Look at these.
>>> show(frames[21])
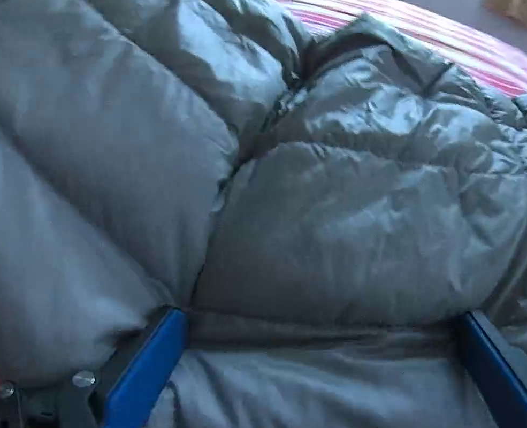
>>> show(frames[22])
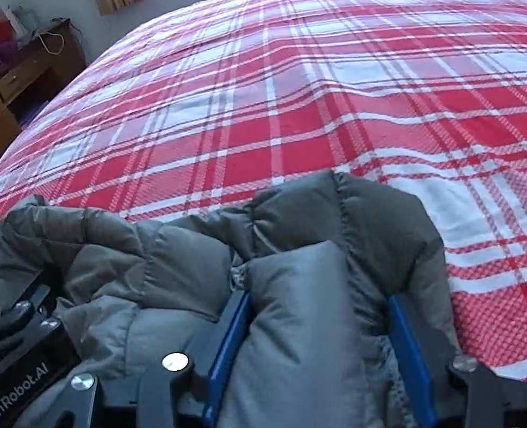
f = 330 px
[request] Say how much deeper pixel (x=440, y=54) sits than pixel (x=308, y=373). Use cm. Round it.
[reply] 17 cm
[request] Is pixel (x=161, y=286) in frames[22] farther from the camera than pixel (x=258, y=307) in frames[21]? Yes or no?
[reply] Yes
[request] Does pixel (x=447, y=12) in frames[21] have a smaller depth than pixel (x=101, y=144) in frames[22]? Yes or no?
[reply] No
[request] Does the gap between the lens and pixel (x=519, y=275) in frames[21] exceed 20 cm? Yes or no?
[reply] No
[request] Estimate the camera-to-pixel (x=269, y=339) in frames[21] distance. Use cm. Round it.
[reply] 10 cm
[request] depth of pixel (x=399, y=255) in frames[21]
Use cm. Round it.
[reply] 10 cm
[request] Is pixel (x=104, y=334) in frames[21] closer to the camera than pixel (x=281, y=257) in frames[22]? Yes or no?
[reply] Yes
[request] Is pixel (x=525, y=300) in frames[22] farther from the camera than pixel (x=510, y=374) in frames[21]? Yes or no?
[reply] Yes
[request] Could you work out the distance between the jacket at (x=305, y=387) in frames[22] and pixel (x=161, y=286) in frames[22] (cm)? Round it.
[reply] 8 cm
